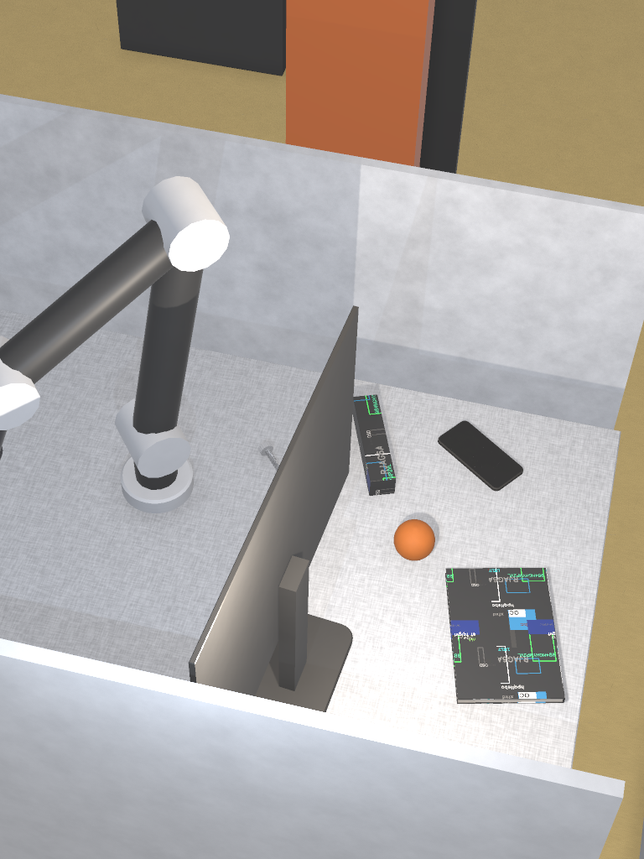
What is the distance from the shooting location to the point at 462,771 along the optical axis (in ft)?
5.113

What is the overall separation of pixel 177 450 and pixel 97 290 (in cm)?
38.9

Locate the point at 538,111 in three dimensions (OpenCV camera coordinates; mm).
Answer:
(654, -957, 4410)

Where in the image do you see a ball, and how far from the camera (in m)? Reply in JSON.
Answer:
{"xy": [414, 539], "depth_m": 2.320}

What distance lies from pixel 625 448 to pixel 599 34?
1706 mm

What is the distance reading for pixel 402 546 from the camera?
2.328 metres

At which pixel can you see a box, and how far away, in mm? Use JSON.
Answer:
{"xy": [373, 445], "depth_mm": 2467}

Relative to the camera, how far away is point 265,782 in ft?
5.551

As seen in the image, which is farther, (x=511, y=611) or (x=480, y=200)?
(x=480, y=200)

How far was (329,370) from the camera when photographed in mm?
1944

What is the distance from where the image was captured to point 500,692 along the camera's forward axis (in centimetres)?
220.1

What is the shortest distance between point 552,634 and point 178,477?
65.9cm

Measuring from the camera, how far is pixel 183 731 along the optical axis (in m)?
1.644

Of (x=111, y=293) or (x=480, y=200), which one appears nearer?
(x=111, y=293)

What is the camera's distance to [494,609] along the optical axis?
2.295 metres

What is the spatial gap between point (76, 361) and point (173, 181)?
0.674 metres

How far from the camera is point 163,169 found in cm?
270.8

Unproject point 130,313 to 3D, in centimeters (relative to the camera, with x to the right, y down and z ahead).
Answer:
(-39.7, -24.1, 303.4)

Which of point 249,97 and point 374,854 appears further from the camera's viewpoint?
point 249,97
